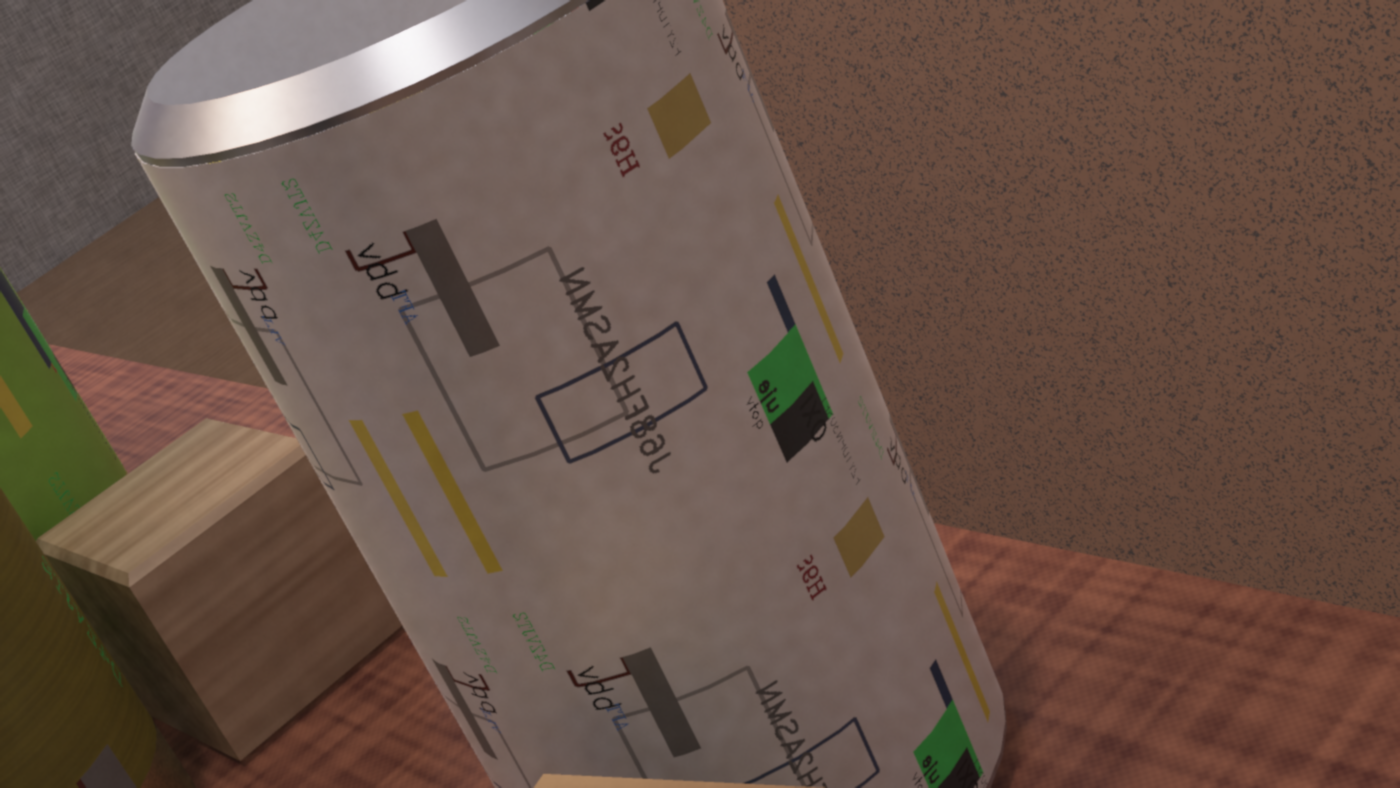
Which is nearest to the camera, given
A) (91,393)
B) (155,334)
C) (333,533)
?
(333,533)

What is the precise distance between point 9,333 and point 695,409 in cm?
19.1

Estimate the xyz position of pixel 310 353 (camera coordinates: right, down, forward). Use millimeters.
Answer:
(-41, -4, 200)

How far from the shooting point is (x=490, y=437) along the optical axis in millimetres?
199

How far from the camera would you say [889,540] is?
0.225 meters

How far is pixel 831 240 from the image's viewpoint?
802 mm

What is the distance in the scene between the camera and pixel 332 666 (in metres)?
0.333

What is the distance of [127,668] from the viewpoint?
13.40 inches

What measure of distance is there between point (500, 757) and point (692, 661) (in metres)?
0.032

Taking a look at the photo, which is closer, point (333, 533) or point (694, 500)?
point (694, 500)

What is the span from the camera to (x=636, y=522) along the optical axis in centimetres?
20.4

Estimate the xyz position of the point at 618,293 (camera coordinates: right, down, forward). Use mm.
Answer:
(-8, -10, 195)

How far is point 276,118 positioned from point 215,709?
16.0cm

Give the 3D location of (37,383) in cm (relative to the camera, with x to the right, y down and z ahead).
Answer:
(-12.1, -0.2, 35.1)

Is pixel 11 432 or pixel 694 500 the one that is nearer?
pixel 694 500

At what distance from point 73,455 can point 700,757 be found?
182mm

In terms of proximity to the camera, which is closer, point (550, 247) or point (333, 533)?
point (550, 247)

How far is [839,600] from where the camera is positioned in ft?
0.715

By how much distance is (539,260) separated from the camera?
19.1 centimetres

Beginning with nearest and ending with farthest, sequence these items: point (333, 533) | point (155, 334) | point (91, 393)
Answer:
point (333, 533)
point (91, 393)
point (155, 334)

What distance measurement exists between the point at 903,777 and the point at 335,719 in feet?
0.429

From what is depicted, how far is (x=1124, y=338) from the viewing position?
2.338ft

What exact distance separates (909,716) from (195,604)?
0.139 meters
